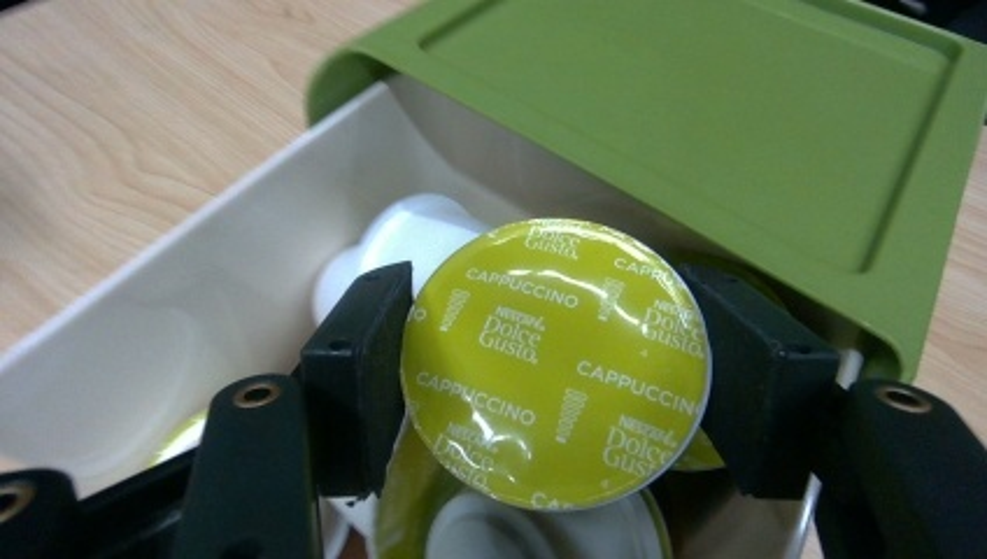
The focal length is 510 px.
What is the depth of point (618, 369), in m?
0.082
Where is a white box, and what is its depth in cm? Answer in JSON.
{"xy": [175, 315], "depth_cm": 12.0}
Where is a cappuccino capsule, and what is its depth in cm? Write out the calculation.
Position in the image: (557, 362)
Endpoints: (401, 364), (708, 364)
Size in pixels = 708 - 401 = 307 px
Actual size: about 5.2 cm
Depth = focal length * actual size / size in pixels = 510 * 5.2 / 307 = 8.6 cm
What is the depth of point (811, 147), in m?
0.120
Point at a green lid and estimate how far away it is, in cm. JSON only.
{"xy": [699, 129], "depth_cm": 12.2}
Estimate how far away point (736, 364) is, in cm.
8.0
